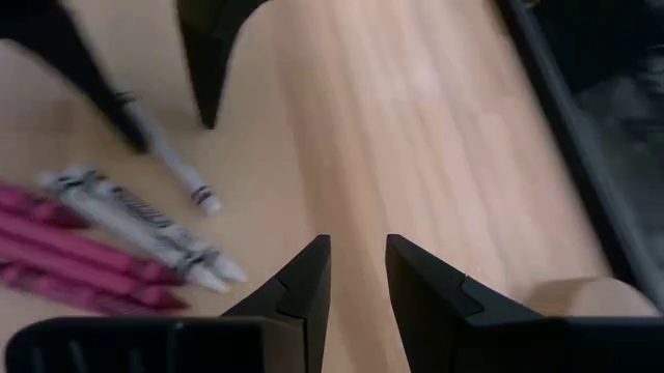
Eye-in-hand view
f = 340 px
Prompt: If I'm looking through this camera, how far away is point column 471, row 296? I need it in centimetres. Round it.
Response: Looks like 7 centimetres.

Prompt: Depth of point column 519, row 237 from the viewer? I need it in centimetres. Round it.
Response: It's about 26 centimetres away.

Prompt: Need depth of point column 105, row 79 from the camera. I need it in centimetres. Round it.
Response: Roughly 13 centimetres from the viewpoint.

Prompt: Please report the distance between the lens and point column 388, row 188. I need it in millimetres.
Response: Depth: 222 millimetres.

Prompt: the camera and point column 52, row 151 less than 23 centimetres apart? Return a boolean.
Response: true

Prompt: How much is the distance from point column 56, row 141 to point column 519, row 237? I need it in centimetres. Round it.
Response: That's roughly 30 centimetres.

